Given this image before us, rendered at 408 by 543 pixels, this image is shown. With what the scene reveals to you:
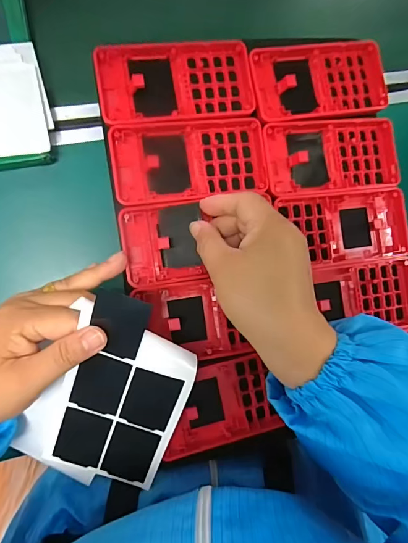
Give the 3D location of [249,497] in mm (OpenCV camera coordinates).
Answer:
(27, 136, 214)

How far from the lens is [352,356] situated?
0.678 ft

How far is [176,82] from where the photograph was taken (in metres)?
0.293

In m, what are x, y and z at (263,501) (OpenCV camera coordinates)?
(0.036, 0.137, 0.212)

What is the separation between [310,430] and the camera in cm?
20.1

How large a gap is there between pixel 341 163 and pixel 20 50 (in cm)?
32.1

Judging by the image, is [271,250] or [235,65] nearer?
[271,250]

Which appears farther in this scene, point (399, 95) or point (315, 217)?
point (399, 95)

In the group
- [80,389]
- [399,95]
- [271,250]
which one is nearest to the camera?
[271,250]

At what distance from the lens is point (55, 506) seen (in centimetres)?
27.0

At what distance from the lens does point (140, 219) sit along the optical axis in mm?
278

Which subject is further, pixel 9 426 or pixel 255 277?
pixel 9 426

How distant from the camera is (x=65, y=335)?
22.2 cm

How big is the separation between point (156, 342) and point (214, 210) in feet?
0.337

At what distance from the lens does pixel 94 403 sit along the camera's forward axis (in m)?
0.250

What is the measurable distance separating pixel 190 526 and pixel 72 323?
0.132 metres

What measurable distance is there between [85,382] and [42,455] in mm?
73

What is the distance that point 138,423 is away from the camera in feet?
0.833

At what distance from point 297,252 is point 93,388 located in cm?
16.5

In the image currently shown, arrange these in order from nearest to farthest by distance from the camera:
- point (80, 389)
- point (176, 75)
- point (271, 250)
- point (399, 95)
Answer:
point (271, 250)
point (80, 389)
point (176, 75)
point (399, 95)

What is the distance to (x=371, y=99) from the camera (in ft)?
1.074

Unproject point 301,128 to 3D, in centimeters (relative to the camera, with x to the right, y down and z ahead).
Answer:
(8.3, -12.2, 30.3)

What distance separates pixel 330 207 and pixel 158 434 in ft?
0.760
